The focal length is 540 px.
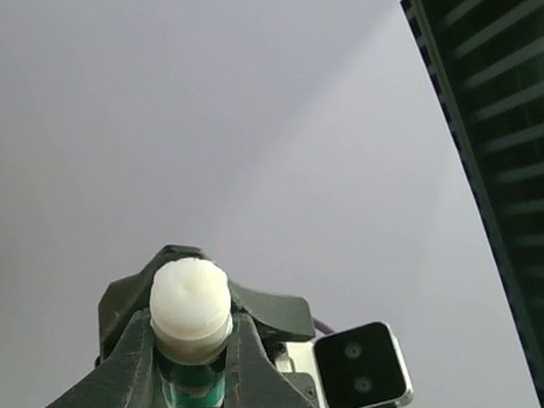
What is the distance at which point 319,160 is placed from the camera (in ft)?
2.827

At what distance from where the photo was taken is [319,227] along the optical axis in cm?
84.8

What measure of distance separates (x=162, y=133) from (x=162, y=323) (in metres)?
0.731

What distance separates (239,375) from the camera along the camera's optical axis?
9.4cm

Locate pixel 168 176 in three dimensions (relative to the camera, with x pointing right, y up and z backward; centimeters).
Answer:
(-15.7, 4.1, -81.0)

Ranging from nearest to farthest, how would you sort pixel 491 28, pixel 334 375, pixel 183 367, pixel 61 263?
pixel 183 367, pixel 334 375, pixel 61 263, pixel 491 28

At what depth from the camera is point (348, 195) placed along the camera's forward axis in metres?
0.864

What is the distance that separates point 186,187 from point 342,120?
0.885 feet

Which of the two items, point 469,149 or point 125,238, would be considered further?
point 469,149

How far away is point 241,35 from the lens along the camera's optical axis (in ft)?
2.826

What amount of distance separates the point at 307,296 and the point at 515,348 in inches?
14.20

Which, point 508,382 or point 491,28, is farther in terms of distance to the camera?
point 491,28

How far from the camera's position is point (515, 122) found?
8.645 ft

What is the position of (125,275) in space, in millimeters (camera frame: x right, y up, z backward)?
(-217, -106, -778)

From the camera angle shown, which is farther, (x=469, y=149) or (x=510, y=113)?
(x=469, y=149)

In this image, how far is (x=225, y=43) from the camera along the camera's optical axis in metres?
0.854

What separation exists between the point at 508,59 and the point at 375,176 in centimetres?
194.9

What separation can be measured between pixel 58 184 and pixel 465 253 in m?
0.643

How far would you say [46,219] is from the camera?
76.3 centimetres

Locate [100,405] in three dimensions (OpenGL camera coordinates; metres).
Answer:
(-0.026, -0.031, -0.078)

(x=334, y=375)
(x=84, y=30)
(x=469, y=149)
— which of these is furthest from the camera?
(x=469, y=149)

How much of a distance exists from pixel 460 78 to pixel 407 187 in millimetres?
2163

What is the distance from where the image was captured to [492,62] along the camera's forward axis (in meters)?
2.627
